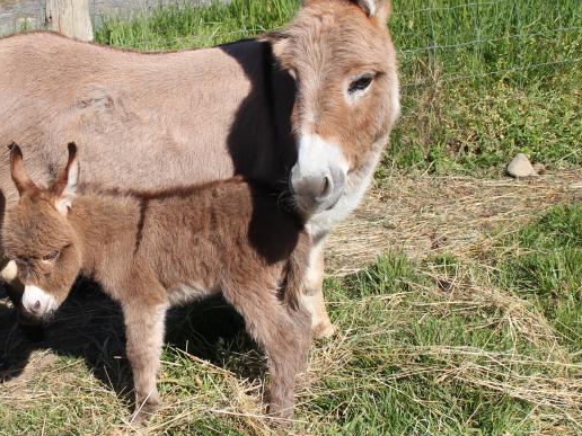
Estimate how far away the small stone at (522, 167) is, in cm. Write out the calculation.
Edge pixels: (506, 171), (536, 171)
Physical size: about 19.2 cm
Size in the image = 536 - 506 = 30 px
Focal length: about 850 px
Distance = focal length * physical size / size in the image = 850 * 19.2 / 30 = 544.0 cm
